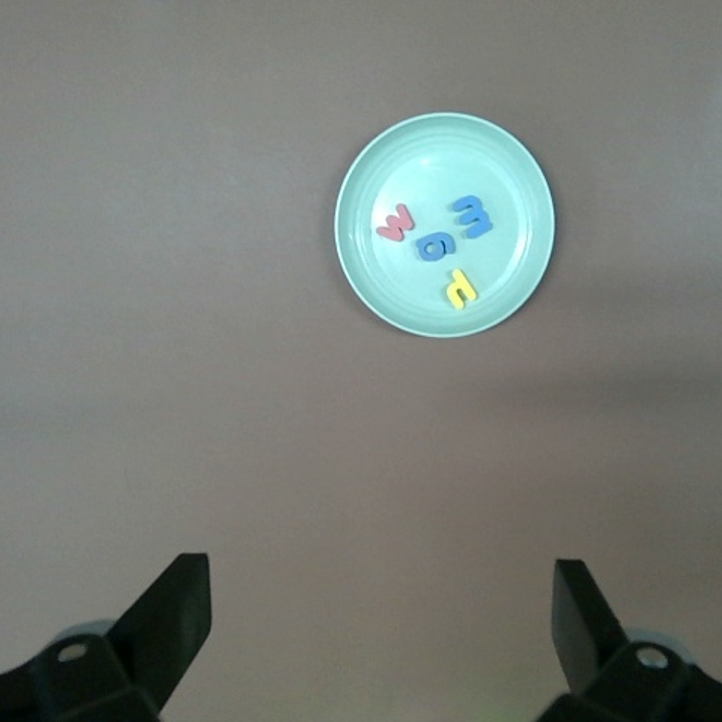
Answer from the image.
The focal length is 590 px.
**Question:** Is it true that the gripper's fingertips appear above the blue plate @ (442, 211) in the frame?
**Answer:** no

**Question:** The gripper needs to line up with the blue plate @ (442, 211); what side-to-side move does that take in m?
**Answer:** right 0.031 m

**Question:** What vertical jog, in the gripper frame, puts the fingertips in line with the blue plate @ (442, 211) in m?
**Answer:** up 0.174 m

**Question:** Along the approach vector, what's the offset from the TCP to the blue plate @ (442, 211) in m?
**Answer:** 0.398 m

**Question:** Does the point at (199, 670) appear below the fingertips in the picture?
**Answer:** yes

